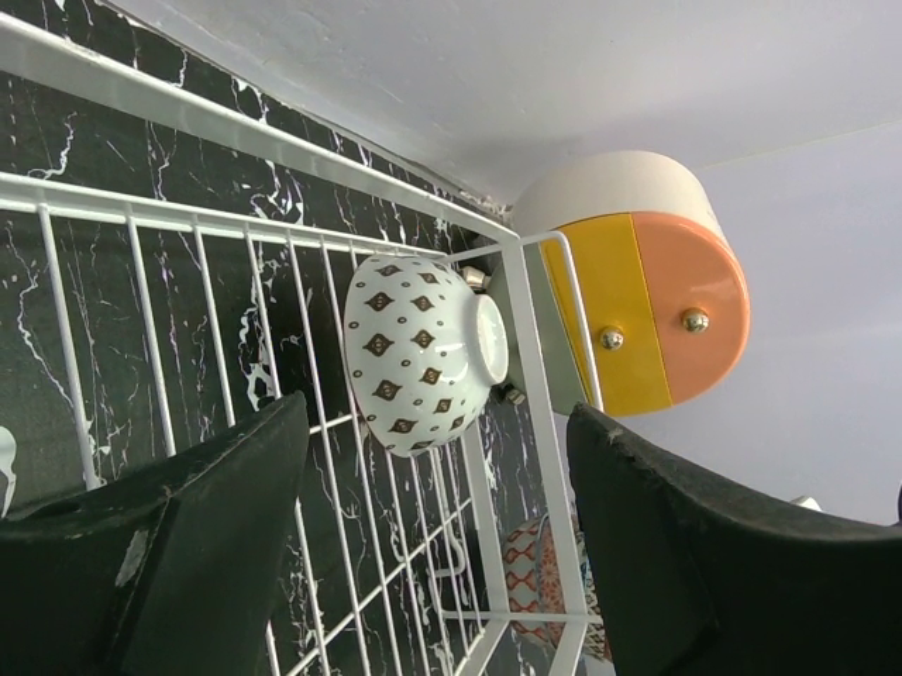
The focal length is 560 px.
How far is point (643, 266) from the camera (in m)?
0.476
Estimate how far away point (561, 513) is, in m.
0.358
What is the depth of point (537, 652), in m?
0.585
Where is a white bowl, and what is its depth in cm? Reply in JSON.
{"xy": [424, 338], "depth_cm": 26.7}
